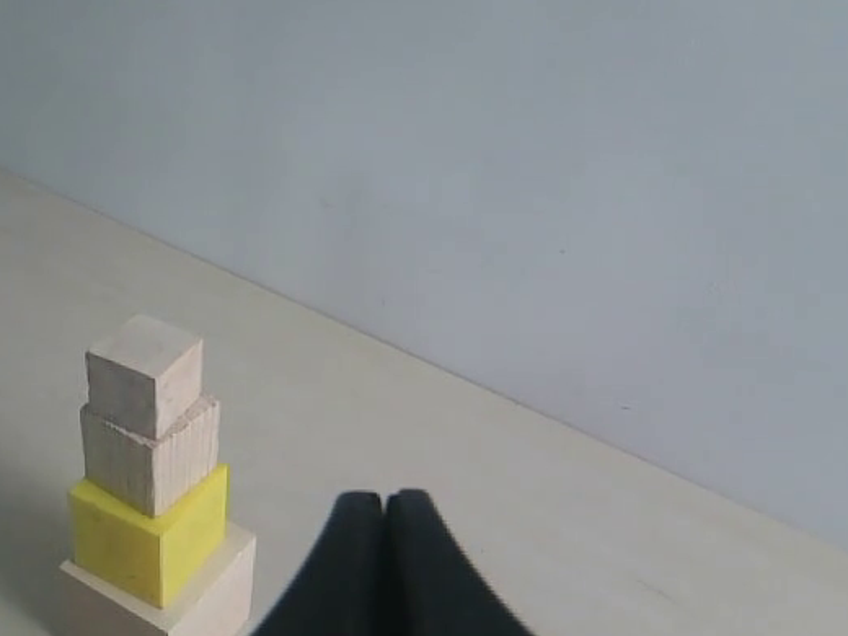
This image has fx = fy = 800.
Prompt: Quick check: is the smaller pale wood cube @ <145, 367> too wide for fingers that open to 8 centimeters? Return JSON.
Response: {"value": false}

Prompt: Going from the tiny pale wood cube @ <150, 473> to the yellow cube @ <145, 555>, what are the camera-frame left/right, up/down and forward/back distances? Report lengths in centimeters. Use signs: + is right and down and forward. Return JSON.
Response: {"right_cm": -0.9, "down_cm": 4.7, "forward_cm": 2.3}

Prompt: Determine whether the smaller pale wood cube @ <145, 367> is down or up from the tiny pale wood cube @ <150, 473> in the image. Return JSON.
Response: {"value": "up"}

